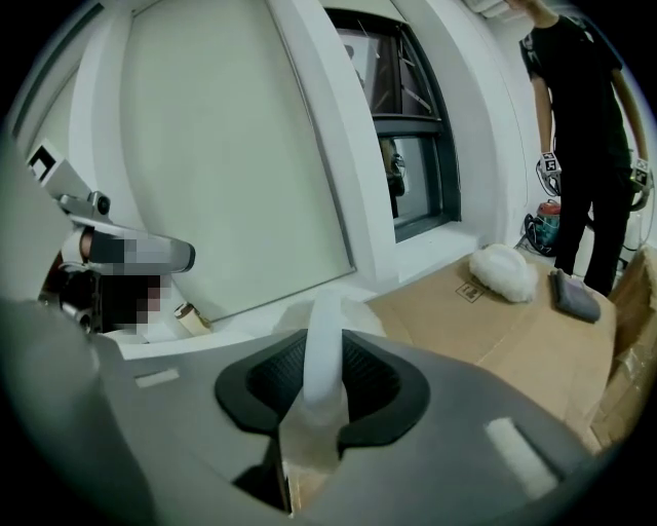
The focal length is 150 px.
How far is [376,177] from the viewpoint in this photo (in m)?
0.390

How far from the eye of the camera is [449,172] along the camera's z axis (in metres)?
0.772

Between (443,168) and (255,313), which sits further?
(443,168)

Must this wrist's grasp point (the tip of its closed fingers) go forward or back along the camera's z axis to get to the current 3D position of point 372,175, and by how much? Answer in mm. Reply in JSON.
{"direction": "forward", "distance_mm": 279}

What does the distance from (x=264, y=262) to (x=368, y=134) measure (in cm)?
56.5

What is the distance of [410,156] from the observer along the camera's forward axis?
877 millimetres

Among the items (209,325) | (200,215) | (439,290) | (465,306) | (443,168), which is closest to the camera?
(465,306)

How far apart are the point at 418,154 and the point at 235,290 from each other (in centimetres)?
138.7

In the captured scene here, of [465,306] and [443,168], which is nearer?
[465,306]

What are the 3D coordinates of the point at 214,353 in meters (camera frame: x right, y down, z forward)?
(-0.059, 0.049, 0.061)

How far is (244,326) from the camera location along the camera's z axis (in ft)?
1.913

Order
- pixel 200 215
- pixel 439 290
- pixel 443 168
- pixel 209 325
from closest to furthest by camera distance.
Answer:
1. pixel 439 290
2. pixel 200 215
3. pixel 209 325
4. pixel 443 168

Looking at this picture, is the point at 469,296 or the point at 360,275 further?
the point at 360,275

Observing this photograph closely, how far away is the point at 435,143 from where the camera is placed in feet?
2.460

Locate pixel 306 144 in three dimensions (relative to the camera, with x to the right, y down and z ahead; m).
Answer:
(-0.081, -0.408, 0.475)

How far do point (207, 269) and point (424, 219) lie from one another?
127.7cm

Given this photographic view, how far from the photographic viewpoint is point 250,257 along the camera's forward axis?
57.8 cm

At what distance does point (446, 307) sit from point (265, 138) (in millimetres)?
730

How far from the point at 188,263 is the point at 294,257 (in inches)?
20.54

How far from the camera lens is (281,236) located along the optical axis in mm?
576

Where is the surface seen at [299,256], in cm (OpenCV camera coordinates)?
(-12.1, -1.0, 61.9)

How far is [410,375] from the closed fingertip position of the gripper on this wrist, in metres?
0.068

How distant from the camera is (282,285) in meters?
0.649

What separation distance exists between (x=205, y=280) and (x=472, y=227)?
4.849 feet

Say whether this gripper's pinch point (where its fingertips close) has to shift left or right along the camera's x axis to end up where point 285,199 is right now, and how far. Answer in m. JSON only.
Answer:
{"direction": "left", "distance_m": 0.150}

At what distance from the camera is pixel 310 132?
1.512 ft

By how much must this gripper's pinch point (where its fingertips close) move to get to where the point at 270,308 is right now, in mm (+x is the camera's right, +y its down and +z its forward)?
(-250, 166, 531)
